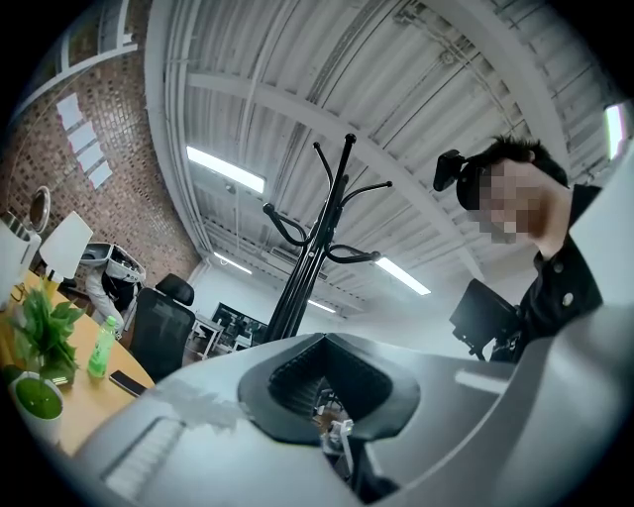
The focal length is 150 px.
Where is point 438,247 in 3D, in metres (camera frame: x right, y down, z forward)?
(1.862, -0.202, 2.099)

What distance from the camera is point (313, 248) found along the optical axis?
0.994ft

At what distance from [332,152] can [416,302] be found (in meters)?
3.415

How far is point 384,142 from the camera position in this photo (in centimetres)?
125.7

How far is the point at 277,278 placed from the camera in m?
5.033

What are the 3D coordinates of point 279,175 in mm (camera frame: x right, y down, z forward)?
(-640, -1207, 1942)

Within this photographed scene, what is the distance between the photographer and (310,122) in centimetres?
109.5

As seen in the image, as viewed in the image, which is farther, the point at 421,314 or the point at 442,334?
the point at 421,314

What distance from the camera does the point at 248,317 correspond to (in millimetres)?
4321

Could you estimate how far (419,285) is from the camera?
6.660ft

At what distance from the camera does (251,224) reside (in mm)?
3054

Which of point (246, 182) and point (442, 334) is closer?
point (246, 182)

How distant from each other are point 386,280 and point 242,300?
14.145 feet

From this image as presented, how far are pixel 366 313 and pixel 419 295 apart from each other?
1.793 meters

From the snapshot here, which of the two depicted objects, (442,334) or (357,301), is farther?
(357,301)

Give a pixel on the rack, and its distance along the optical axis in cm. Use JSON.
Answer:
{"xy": [314, 252], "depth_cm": 30.0}

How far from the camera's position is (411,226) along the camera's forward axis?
78.30 inches

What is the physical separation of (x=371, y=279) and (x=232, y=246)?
351.9 centimetres
